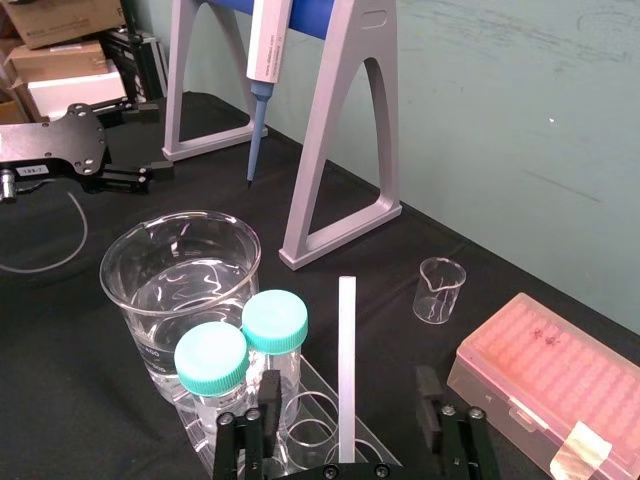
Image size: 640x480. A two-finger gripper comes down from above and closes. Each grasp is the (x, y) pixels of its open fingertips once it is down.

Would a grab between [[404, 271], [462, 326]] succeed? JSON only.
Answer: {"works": true}

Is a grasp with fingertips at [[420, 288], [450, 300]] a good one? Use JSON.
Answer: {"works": false, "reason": "too_narrow"}

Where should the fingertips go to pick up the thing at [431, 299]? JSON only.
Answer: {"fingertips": [[403, 285], [467, 307]]}

